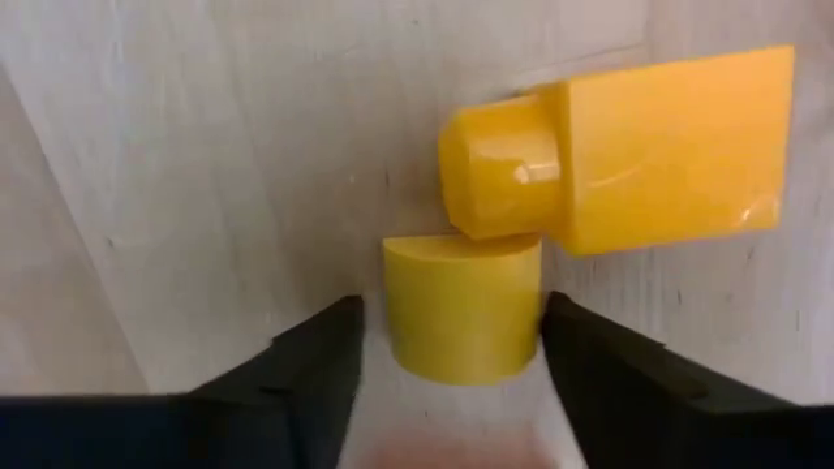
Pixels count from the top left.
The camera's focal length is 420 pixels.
If you removed whichever of the small yellow block at (x=459, y=313) or the larger yellow block at (x=665, y=145) is further left in the image, which would remain?
=> the larger yellow block
In a per-half count of items, which half's total, right or left, does the larger yellow block at (x=665, y=145) add to?
=> right
To drag a selection box from the center of the larger yellow block at (x=665, y=145) to the center of the small yellow block at (x=459, y=313) in top-origin pixel coordinates, would the y displacement be negative or positive?
=> positive
